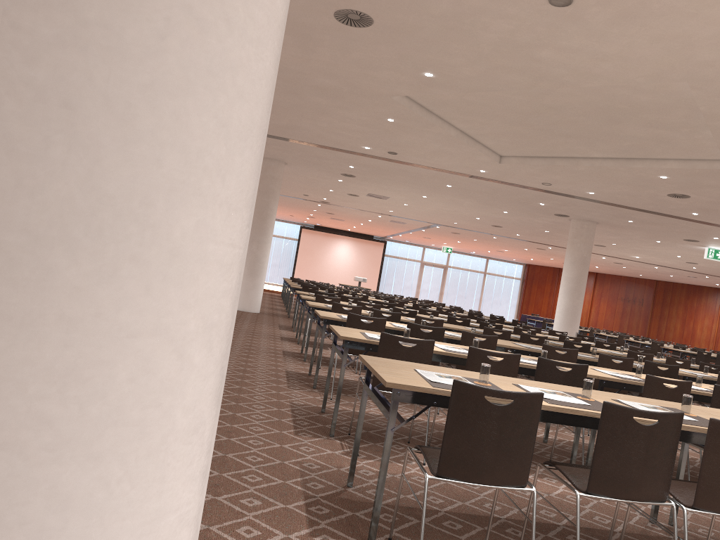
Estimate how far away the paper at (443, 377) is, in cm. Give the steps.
Endpoints: (418, 373), (472, 382)
True size ≈ 30.9 cm
Apparent size = √((472 - 418)² + (382 - 373)²) = 55 px
Focal length ≈ 620 px
Depth = focal length × true size / apparent size = 620 × 30.9 / 55 = 348.3 cm
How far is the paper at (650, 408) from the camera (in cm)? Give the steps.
Endpoints: (615, 400), (692, 417)
True size ≈ 47.2 cm
Apparent size = √((692 - 615)² + (417 - 400)²) = 79 px
Depth = focal length × true size / apparent size = 620 × 47.2 / 79 = 370.4 cm
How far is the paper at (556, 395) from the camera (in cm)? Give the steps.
Endpoints: (513, 384), (589, 404)
True size ≈ 45.1 cm
Apparent size = √((589 - 513)² + (404 - 384)²) = 79 px
Depth = focal length × true size / apparent size = 620 × 45.1 / 79 = 353.9 cm
